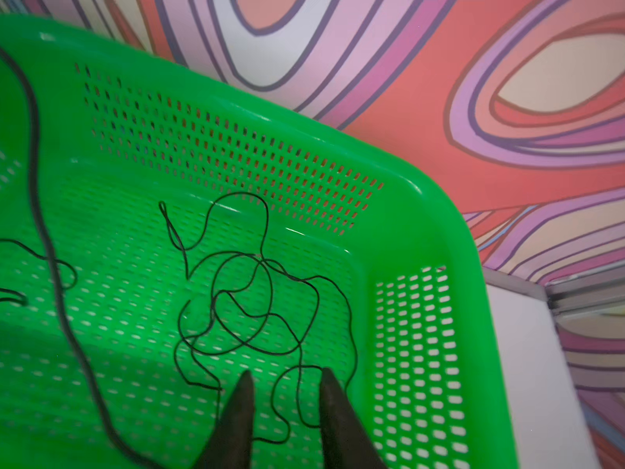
Between pixel (x=567, y=176) and pixel (x=392, y=45), the lens is nearest to pixel (x=392, y=45).
Pixel (x=290, y=72) sits 19.5cm from the camera.
Along the camera's viewing axis, pixel (x=294, y=133) is 19.5cm out.
The scene depth at pixel (x=372, y=349) is 23.1cm.
From where the picture was taken, pixel (x=27, y=293) is about 16.3cm away.
The distance from the camera to pixel (x=188, y=145) is 20.5cm.
